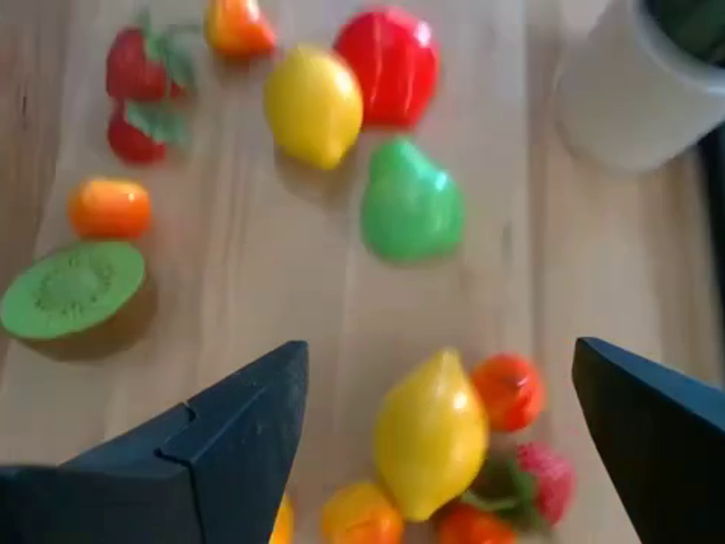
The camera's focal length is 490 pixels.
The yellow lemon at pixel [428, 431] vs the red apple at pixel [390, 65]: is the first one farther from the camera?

No.

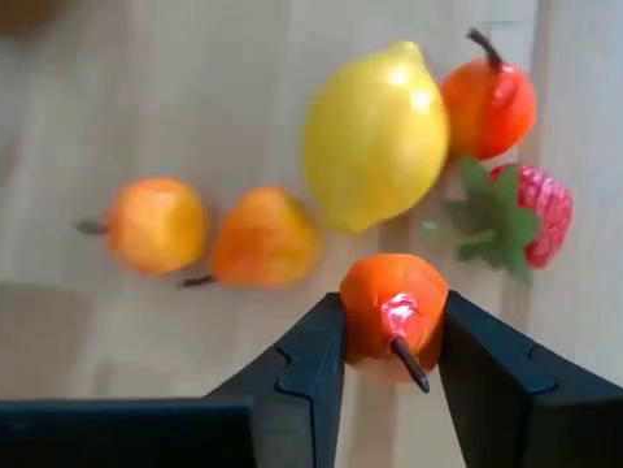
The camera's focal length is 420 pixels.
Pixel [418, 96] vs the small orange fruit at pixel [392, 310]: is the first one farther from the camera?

Yes.

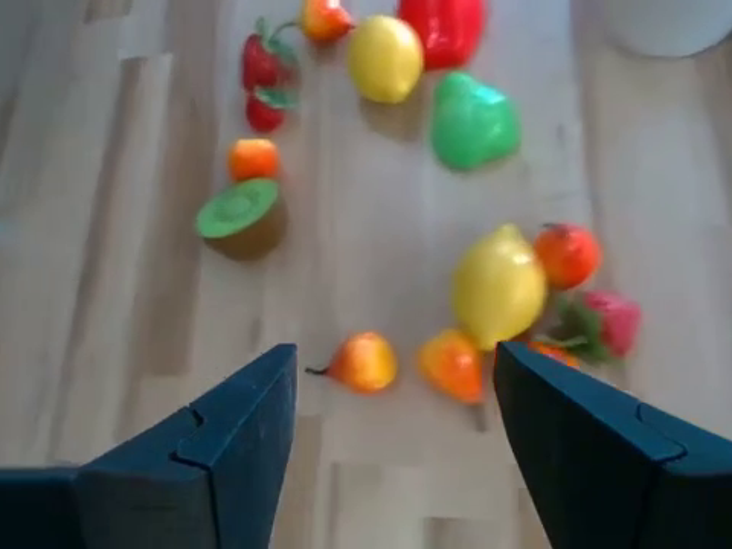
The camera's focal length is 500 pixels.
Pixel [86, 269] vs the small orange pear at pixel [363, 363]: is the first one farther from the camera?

Yes.

